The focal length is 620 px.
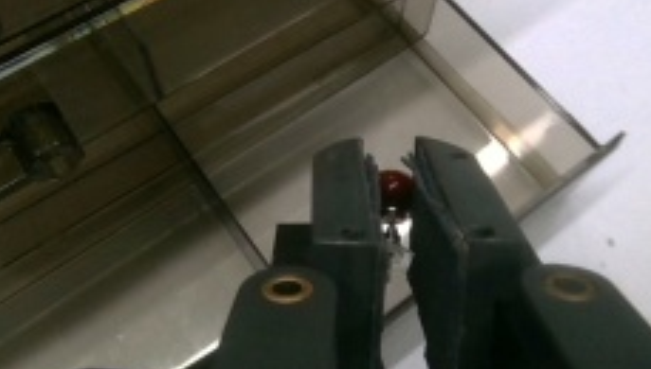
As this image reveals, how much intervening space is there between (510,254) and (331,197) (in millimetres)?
26

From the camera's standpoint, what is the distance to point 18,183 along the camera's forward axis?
0.335ft

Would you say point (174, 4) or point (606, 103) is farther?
point (606, 103)

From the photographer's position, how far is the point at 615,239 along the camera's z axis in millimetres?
159

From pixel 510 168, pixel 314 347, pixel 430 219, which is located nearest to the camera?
pixel 314 347

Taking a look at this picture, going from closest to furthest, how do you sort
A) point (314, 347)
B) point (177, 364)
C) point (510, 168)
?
point (314, 347), point (177, 364), point (510, 168)

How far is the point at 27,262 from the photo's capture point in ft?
0.481

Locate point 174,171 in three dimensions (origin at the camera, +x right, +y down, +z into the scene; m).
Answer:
(-0.039, -0.003, 0.158)

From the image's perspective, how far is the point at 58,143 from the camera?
102mm

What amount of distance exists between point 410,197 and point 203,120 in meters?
0.082

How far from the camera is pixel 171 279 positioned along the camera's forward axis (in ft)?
0.487

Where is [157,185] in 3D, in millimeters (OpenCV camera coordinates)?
(-42, 0, 156)

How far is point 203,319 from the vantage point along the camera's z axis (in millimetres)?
145

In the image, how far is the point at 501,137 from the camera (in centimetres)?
16.5

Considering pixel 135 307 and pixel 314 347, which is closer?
pixel 314 347

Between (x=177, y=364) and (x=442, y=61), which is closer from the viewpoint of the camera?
(x=177, y=364)

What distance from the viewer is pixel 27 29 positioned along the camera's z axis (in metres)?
0.090

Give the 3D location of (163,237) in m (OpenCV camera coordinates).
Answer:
(-0.040, 0.013, 0.152)

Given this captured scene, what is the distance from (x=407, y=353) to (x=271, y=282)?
76 mm

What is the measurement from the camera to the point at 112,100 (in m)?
0.117

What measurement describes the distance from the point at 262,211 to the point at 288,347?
94 mm

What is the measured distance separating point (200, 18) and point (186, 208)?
5.6cm

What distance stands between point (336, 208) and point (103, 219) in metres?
0.088
